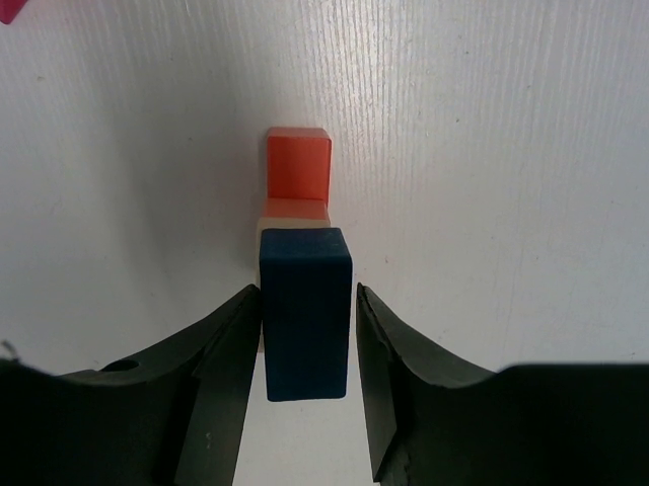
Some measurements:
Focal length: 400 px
Quick one: fingertip distance to the barely started wood block tower at <305, 260>?
Answer:
Approx. 0.022 meters.
Tell me how much farther the gripper must advance to line up with the orange-red block at <298, 152>.
Answer:
Approx. 0.071 meters.
how far sideways is the orange-red block at <298, 152> from the tool tip
Answer:
0.006 meters left.
